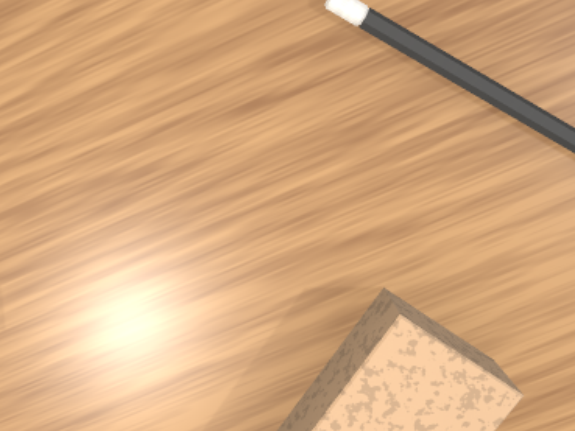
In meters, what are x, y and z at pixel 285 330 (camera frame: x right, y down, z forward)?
(-0.001, 0.044, 0.245)

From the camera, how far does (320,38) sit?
22.6 cm

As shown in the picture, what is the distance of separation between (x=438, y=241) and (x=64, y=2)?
157 millimetres

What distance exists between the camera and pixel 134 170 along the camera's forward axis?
23.2cm

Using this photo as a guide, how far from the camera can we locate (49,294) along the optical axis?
0.785 ft

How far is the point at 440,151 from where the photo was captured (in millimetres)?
235

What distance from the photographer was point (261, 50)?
22.6cm

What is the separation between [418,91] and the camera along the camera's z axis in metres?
0.23

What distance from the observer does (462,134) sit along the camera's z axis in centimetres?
23.4

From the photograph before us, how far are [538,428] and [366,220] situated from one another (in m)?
0.11

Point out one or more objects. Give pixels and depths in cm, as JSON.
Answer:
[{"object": "pencil", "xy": [491, 92], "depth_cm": 22.5}]

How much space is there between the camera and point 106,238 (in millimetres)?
236

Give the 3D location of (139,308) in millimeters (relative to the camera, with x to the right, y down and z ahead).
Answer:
(-56, 35, 242)
